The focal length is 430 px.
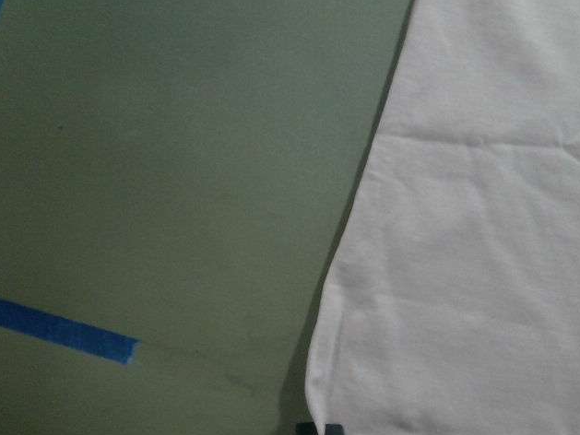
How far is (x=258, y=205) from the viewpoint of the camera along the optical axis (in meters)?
0.16

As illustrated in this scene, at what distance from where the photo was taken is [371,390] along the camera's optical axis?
0.523 feet

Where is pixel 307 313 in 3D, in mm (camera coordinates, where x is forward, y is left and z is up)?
(160, -7, -36)

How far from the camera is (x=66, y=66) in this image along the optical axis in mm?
163

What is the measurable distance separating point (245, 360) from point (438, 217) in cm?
9.0

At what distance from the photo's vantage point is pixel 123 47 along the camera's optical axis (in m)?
0.16

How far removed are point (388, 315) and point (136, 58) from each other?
0.447 feet

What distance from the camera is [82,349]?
15.9 cm

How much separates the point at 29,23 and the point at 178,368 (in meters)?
0.14

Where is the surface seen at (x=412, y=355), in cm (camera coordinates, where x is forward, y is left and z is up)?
(16.0, -4.6, -5.1)

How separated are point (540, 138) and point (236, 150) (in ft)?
0.38

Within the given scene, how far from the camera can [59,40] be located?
0.16 m

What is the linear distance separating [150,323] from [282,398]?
0.06 m

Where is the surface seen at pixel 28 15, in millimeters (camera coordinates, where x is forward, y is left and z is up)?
(163, 100, 78)

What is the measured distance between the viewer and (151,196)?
0.16 meters

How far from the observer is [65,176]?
0.16 m

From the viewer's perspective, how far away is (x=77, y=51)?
16.3 cm

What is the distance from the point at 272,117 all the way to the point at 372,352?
0.10 metres
